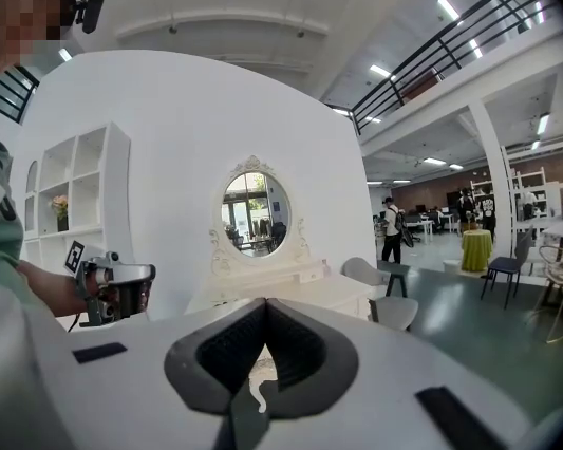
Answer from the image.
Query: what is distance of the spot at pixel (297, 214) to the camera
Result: Estimated at 1.105 metres.
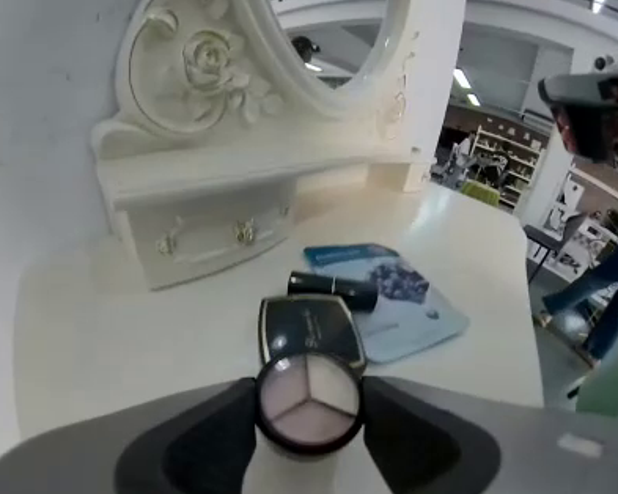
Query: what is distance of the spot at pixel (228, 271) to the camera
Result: Estimated at 0.222 metres.
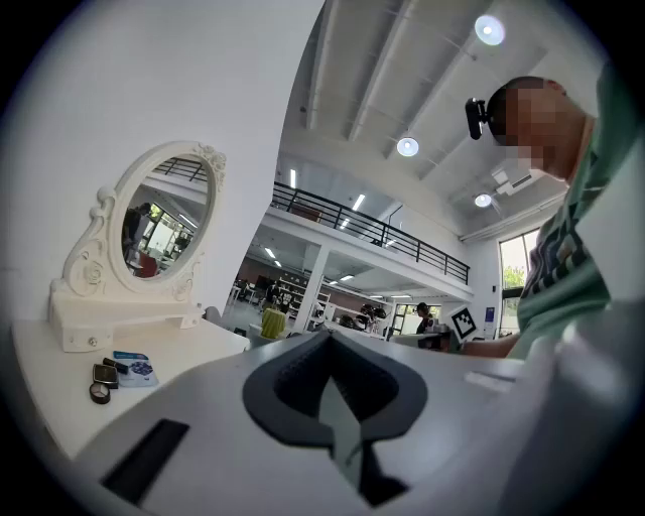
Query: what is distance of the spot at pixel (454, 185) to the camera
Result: Estimated at 4.021 metres.
